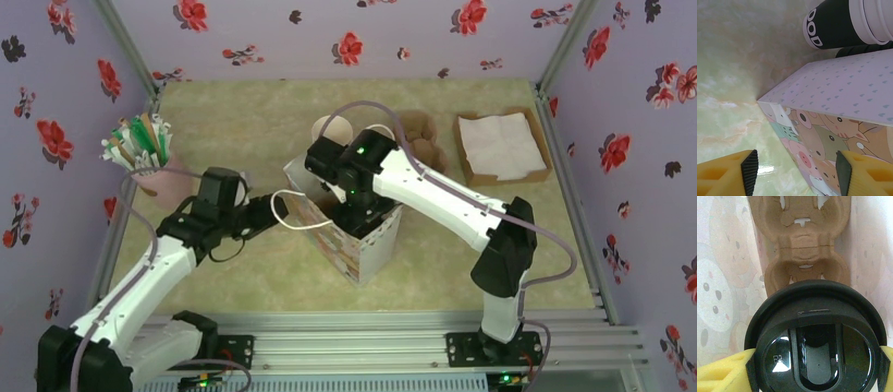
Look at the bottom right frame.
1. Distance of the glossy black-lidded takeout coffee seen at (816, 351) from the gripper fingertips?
~0.012 metres
